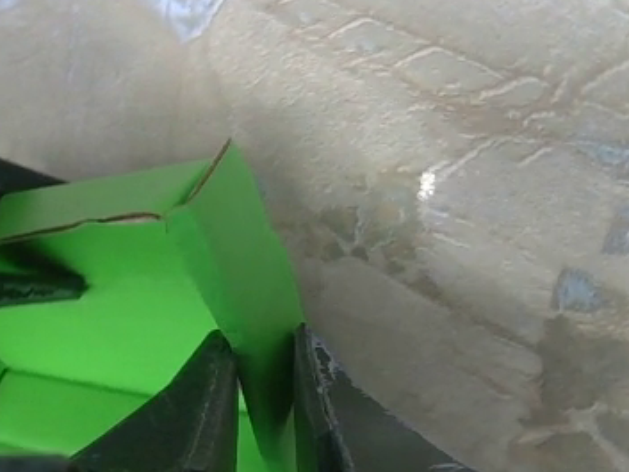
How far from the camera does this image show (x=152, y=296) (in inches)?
6.75

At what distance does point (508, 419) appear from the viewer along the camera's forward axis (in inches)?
5.85

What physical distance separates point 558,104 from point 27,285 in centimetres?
11.8

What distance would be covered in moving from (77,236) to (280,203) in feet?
0.155

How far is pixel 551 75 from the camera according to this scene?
13.3 centimetres

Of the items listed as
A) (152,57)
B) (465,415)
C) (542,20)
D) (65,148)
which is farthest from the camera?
(65,148)

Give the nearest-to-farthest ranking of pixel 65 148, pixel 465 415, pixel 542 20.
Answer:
pixel 542 20 < pixel 465 415 < pixel 65 148

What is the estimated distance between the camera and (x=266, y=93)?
163mm

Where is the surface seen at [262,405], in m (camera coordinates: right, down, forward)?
(-0.010, 0.033, 0.135)

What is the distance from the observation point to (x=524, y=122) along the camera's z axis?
13.7cm

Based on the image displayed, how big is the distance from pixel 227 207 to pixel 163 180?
1.3 centimetres

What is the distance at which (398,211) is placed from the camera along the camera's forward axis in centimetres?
15.2

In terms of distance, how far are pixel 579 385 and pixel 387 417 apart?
0.208 ft

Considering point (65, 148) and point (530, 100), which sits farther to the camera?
point (65, 148)

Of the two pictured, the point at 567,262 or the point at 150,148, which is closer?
the point at 567,262

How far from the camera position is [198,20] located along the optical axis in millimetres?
168

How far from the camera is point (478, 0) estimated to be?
5.41 inches

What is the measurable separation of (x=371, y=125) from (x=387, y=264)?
3.0 cm

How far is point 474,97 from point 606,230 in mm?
36

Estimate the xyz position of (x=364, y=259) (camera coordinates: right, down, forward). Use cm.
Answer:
(1.1, 0.5, 15.8)

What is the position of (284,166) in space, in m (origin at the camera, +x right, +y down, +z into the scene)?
(-0.007, -0.016, 0.164)

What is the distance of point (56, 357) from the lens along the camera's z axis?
0.211 m

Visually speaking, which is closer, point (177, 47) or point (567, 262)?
point (567, 262)
